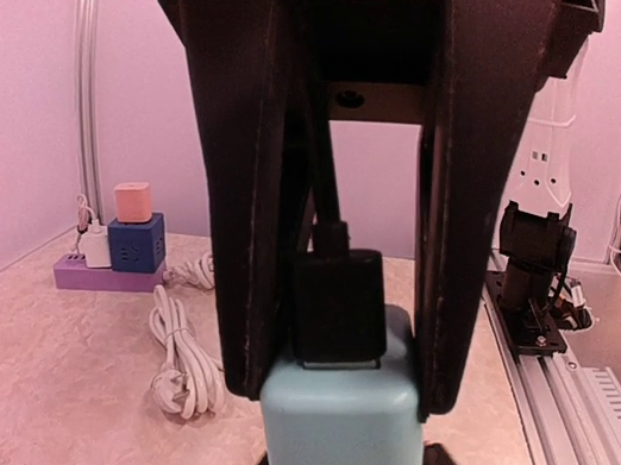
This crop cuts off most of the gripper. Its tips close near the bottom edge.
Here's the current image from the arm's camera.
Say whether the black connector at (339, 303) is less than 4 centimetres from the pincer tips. no
